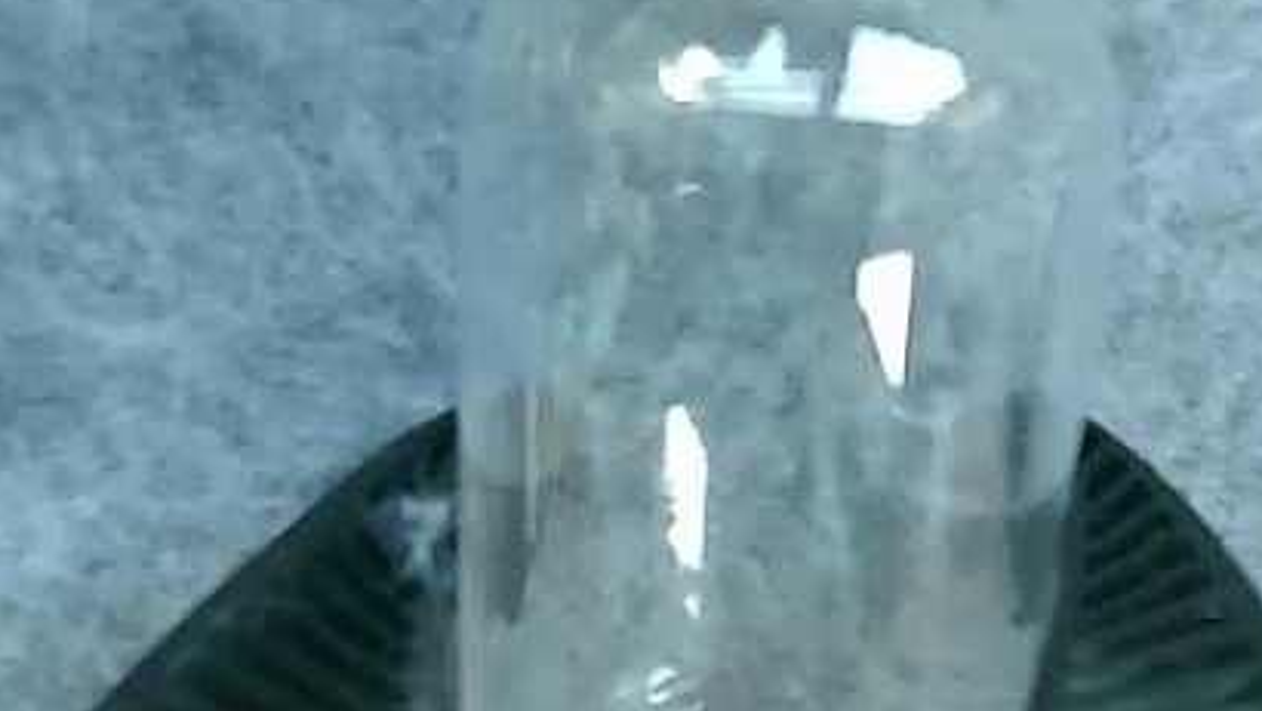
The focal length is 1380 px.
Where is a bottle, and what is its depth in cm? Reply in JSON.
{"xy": [792, 146], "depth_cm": 10.2}
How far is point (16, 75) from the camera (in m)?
0.105
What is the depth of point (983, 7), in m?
0.101
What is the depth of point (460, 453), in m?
0.109
